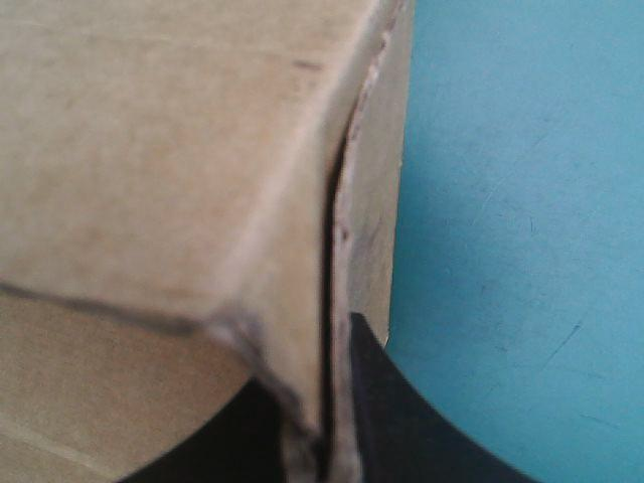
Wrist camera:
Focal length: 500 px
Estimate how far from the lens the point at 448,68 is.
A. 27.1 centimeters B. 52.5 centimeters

A.

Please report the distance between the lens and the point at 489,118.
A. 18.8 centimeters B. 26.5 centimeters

B.

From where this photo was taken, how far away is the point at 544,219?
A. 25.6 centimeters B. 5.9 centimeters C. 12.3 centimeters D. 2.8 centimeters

A.

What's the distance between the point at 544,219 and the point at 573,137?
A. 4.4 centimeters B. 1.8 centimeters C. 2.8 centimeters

A.

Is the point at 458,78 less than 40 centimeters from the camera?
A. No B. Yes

B.

